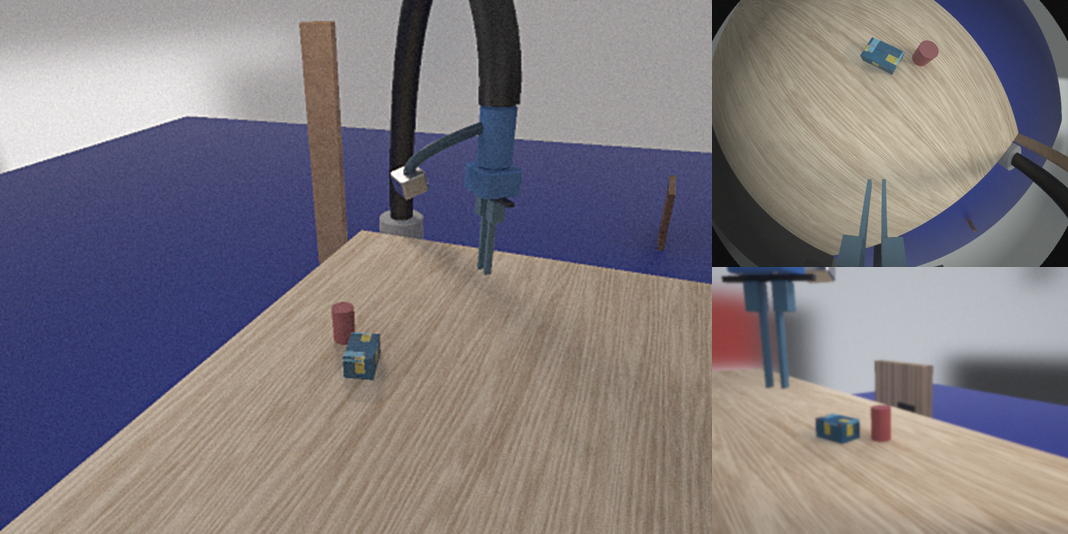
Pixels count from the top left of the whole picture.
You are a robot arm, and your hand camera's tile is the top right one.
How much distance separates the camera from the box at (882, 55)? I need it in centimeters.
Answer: roughly 17.0cm
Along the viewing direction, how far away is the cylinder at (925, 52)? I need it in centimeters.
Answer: roughly 15.3cm
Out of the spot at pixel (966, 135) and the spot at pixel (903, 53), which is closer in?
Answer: the spot at pixel (903, 53)
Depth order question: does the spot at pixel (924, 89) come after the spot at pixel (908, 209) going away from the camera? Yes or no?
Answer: no
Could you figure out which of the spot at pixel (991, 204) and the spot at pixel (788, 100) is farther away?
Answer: the spot at pixel (991, 204)
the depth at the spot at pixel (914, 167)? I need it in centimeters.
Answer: roughly 26.3cm
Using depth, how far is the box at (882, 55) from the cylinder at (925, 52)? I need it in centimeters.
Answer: roughly 6.6cm
